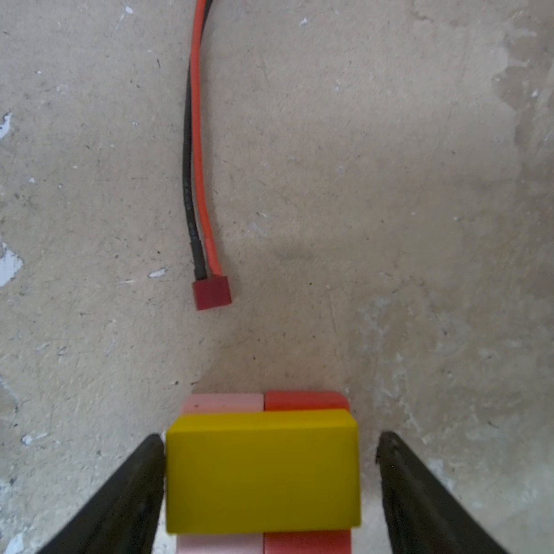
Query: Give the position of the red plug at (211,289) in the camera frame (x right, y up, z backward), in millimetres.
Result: (-22, -5, -119)
